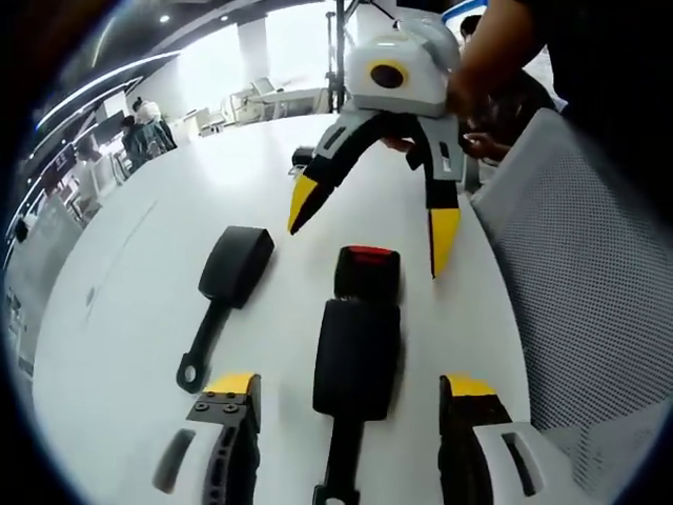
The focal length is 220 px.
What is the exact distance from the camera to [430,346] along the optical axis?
0.154 m

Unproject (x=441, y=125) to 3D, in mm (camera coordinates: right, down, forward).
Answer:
(76, -116, 142)

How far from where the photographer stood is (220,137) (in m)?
0.536

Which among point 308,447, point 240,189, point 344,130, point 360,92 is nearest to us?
point 308,447

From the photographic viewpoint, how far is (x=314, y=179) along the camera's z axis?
0.177 m

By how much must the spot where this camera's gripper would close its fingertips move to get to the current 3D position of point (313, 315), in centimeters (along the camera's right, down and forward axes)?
(-3.0, -2.1, 5.8)

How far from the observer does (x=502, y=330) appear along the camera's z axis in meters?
0.155

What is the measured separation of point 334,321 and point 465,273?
0.456 ft

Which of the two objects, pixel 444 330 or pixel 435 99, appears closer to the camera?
pixel 435 99

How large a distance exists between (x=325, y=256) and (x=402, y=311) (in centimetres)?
8.8

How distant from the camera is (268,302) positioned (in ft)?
0.594

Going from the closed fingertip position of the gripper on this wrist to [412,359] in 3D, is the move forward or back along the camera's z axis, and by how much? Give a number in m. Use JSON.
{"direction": "forward", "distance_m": 0.033}

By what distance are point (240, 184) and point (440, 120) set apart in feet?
0.977

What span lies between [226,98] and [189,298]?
441.4 centimetres

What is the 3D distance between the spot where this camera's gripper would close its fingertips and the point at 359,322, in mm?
30

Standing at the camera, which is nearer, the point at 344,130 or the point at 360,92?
the point at 360,92

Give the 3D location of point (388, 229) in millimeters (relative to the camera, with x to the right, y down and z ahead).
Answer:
(44, -40, 231)

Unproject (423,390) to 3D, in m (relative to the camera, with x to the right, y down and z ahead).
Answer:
(0.054, 0.087, 0.133)

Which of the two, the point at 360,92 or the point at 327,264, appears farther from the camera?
the point at 327,264

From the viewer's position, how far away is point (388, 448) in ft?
0.359

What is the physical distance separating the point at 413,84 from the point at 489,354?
8.36 inches

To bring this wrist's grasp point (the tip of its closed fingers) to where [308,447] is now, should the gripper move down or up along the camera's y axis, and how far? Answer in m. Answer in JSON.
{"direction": "down", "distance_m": 0.061}

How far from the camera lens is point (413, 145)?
18.2 centimetres

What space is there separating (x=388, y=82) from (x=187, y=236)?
28.7cm

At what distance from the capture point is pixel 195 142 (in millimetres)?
566

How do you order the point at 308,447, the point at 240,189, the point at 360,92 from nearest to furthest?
the point at 308,447
the point at 360,92
the point at 240,189

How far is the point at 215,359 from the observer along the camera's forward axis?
148 millimetres
